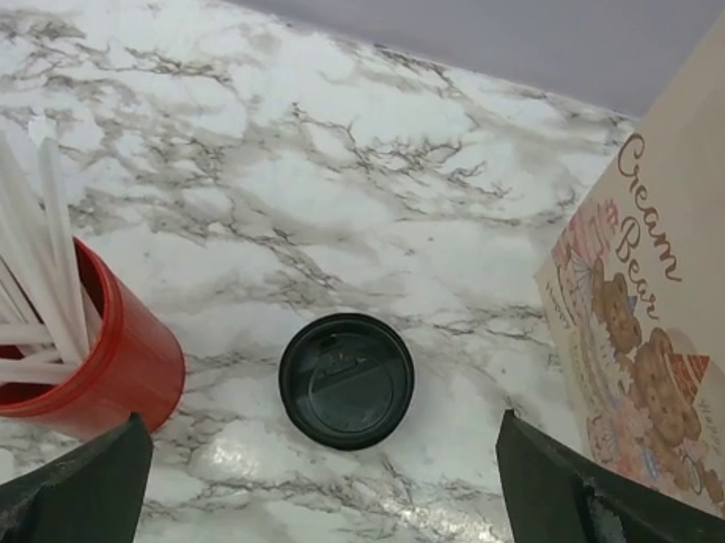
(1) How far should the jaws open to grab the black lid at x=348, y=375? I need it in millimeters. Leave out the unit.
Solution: 93
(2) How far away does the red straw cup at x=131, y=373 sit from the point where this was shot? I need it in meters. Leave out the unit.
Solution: 0.368
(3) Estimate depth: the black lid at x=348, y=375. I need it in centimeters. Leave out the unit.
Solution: 43.5
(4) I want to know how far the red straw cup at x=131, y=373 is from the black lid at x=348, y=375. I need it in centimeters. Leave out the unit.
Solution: 14.6
